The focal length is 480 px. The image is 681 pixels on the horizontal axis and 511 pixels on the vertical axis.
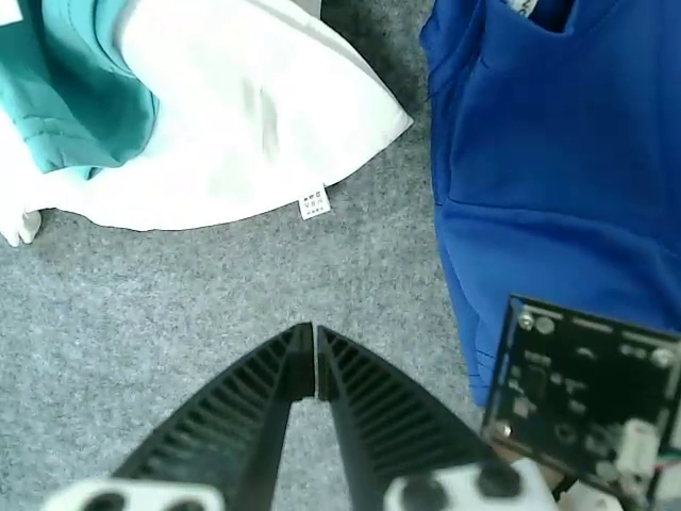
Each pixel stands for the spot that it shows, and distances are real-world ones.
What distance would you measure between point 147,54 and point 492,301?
0.168 m

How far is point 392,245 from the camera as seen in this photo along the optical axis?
23.1 cm

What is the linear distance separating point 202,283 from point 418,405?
173mm

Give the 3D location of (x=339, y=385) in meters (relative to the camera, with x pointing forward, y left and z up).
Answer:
(0.107, 0.000, -0.029)

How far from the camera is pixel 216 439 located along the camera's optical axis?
89 millimetres

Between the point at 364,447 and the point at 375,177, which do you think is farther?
the point at 375,177

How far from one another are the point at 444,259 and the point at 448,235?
13mm

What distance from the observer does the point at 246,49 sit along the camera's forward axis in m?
0.162

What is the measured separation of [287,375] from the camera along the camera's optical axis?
0.385 feet

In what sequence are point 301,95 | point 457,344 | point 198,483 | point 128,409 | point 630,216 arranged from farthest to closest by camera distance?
point 128,409 > point 457,344 > point 630,216 > point 301,95 > point 198,483

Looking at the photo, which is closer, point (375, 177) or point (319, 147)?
point (319, 147)

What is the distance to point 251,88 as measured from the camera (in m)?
0.173

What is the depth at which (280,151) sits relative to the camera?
198 mm

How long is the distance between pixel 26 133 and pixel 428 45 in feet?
0.519

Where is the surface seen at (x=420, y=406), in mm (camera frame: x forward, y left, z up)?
(98, -17, -31)

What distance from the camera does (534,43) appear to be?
19.0 cm

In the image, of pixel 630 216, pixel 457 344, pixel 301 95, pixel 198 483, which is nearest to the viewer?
pixel 198 483

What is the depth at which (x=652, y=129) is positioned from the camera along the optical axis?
0.644ft

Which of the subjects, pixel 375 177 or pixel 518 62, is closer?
pixel 518 62

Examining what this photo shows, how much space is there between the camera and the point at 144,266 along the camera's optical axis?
0.250 metres

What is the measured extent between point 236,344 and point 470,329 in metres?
0.119

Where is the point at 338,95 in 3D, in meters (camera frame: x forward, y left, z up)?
(0.187, 0.000, 0.063)

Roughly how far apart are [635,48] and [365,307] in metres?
0.158
